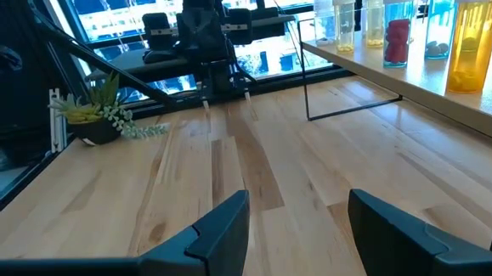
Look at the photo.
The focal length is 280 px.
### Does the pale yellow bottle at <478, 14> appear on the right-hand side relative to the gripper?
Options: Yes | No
Yes

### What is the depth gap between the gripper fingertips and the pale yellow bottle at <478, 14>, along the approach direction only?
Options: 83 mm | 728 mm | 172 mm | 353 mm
83 mm

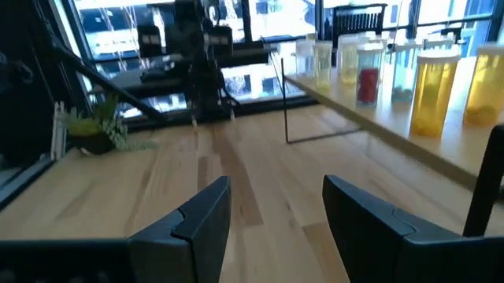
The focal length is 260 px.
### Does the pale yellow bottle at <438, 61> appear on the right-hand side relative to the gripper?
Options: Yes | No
Yes

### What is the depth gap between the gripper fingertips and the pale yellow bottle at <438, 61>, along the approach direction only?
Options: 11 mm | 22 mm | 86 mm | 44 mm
86 mm

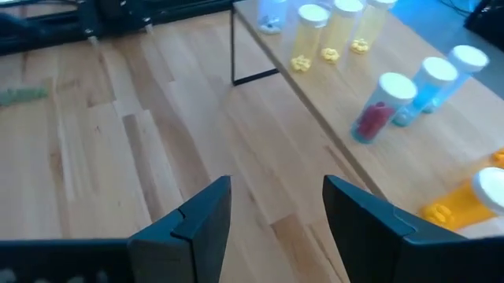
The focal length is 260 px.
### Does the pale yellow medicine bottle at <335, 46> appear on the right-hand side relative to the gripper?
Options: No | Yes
Yes

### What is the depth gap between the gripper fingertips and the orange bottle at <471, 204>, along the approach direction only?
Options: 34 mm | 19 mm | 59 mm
34 mm

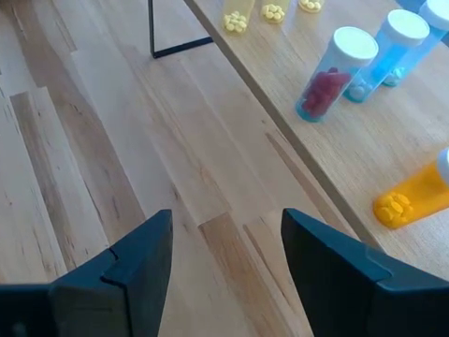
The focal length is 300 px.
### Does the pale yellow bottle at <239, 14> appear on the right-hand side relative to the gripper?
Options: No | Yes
Yes

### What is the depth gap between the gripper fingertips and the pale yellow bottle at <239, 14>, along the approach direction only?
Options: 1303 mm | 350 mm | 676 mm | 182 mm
182 mm

